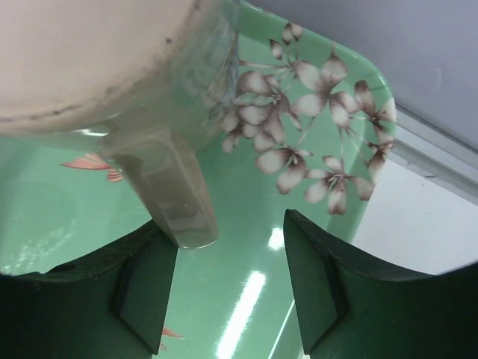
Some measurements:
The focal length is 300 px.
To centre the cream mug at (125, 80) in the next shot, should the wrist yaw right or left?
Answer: left
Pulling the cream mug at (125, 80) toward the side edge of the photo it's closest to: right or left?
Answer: left
